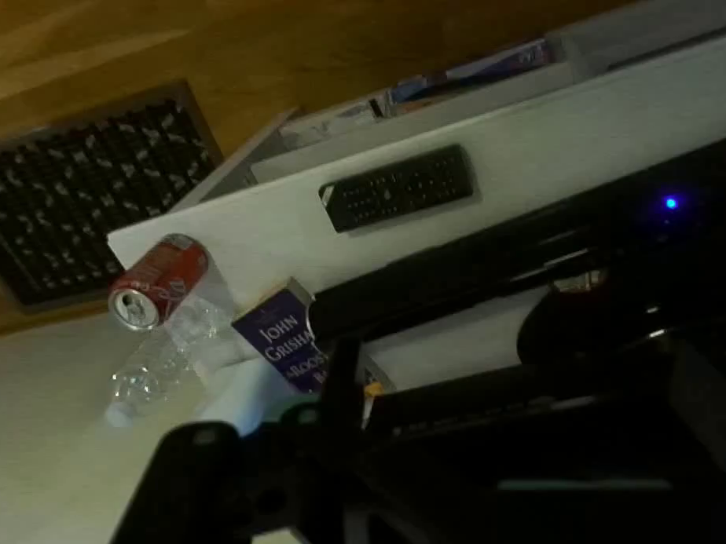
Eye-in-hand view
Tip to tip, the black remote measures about 16.6 cm.
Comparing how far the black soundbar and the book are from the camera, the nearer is the black soundbar.
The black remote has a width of 5.9 cm.
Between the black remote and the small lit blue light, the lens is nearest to the small lit blue light.
